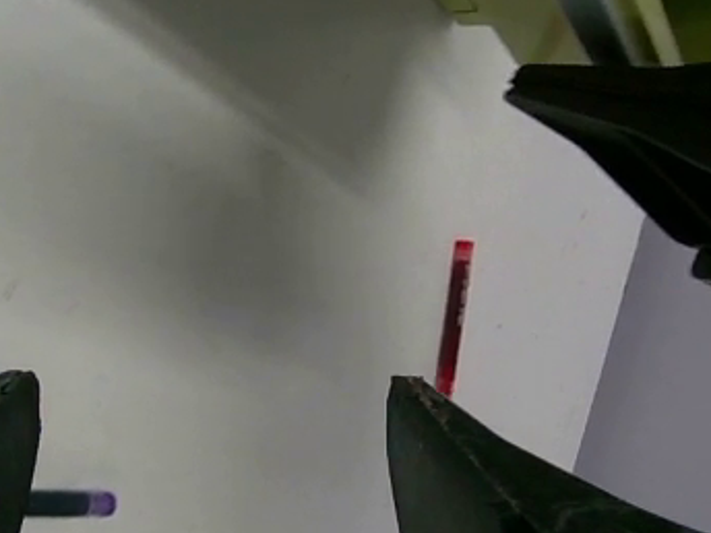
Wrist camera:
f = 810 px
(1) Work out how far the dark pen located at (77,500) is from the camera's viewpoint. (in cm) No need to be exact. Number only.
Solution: 27
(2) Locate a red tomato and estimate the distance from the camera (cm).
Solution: red tomato not visible
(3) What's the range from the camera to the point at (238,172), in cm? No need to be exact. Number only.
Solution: 32
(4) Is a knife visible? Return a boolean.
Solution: false
